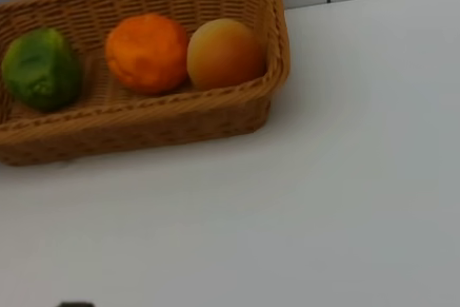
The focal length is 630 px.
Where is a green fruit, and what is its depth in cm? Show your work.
Position in the image: (41, 64)
Edge pixels: (9, 90), (74, 53)
Span in pixels = sqrt((74 - 9)^2 + (90 - 53)^2) = 75 px
Real span ≈ 6.3 cm
Distance from the camera = focal length * real span / span in pixels = 630 * 6.3 / 75 = 52.9 cm
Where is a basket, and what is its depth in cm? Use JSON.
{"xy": [113, 119], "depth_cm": 48.9}
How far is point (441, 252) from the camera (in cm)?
44.9
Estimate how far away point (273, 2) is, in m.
0.568
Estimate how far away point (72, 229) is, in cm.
50.6
